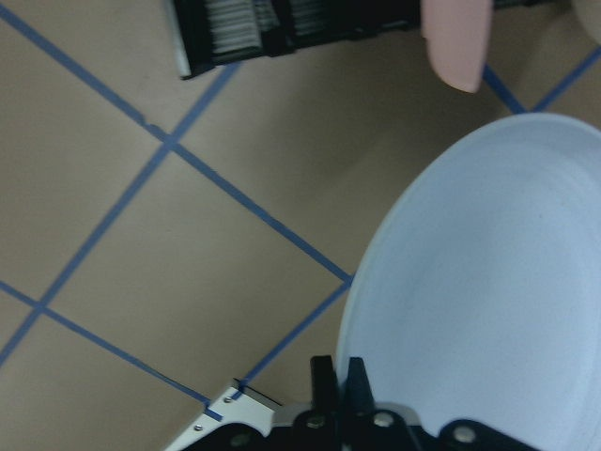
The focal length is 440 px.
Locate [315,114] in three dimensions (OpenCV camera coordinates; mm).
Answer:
(12, -105, 405)

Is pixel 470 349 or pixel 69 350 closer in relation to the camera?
pixel 470 349

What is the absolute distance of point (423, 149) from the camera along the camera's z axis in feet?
1.391

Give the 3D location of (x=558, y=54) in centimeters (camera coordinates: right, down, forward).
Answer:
(23.0, -15.5, 39.1)

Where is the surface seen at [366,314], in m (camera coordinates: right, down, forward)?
(0.026, 0.035, 0.176)

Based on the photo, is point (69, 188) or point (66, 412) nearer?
point (69, 188)

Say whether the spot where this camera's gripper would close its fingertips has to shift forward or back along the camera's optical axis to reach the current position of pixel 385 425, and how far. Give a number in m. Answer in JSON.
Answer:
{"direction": "back", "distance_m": 0.050}

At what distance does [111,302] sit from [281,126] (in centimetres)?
27.1

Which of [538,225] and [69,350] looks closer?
[538,225]

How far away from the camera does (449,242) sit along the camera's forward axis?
7.66 inches

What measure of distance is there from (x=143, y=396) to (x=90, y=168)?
0.971 ft

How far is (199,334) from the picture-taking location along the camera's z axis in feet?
1.658

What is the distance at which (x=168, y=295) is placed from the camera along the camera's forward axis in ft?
1.577

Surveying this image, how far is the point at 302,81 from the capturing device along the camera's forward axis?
39.2cm

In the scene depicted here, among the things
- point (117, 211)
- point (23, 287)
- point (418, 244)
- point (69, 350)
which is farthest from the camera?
point (69, 350)

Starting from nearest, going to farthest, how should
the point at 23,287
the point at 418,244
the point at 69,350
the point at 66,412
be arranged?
1. the point at 418,244
2. the point at 23,287
3. the point at 69,350
4. the point at 66,412

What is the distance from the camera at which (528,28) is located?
1.250 ft

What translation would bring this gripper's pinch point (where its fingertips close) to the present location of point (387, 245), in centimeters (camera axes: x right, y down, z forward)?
(2.1, -5.0, 1.1)

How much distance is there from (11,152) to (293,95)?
269 mm

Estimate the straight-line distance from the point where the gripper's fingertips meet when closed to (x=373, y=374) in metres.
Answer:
0.029

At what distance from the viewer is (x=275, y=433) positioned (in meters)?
0.114

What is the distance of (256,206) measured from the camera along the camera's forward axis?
0.441 metres

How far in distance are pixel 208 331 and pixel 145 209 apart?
16.1 cm

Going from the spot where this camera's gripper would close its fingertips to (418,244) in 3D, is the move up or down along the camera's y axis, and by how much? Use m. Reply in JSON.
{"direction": "up", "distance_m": 0.050}

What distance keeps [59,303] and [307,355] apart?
28.6 cm

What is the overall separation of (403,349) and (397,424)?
0.085 metres

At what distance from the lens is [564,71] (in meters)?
0.398
